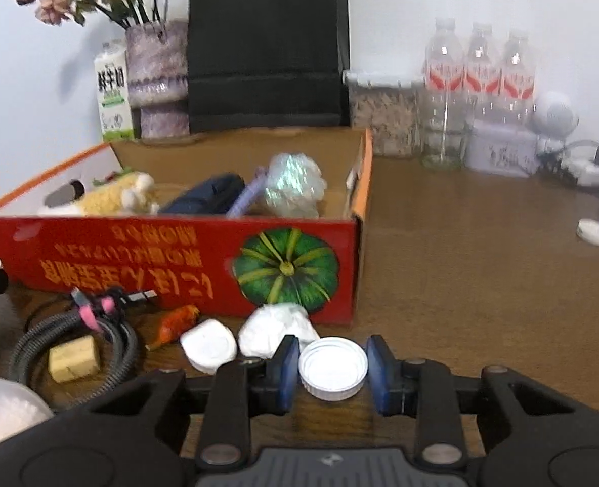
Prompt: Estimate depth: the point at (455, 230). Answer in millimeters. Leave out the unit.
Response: 330

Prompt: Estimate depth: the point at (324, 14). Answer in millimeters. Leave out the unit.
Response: 468

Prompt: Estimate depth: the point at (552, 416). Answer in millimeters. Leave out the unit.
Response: 56

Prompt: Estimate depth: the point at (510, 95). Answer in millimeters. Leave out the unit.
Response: 502

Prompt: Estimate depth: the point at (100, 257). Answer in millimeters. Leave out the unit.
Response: 228

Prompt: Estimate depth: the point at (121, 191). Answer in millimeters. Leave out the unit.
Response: 295

